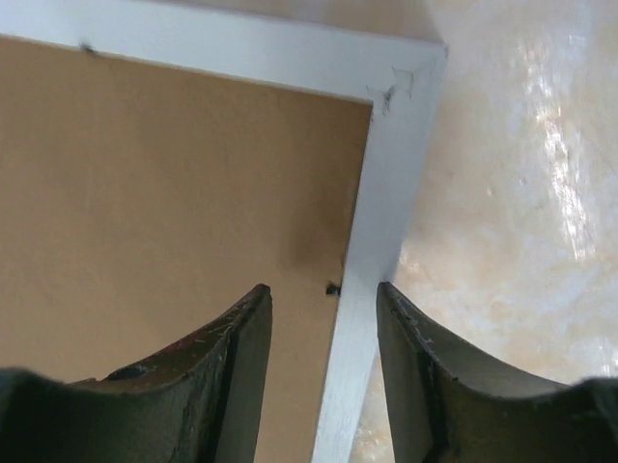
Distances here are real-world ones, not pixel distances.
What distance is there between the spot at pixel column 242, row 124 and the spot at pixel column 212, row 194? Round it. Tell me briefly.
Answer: 3 centimeters
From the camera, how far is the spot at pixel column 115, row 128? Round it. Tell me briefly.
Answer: About 17 centimeters.
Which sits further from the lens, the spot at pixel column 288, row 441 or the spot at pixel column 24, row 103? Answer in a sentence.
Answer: The spot at pixel column 288, row 441 is farther.
